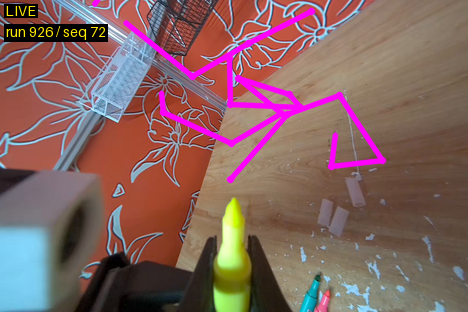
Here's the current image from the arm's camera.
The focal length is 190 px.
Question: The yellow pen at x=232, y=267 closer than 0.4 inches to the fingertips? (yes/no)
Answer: no

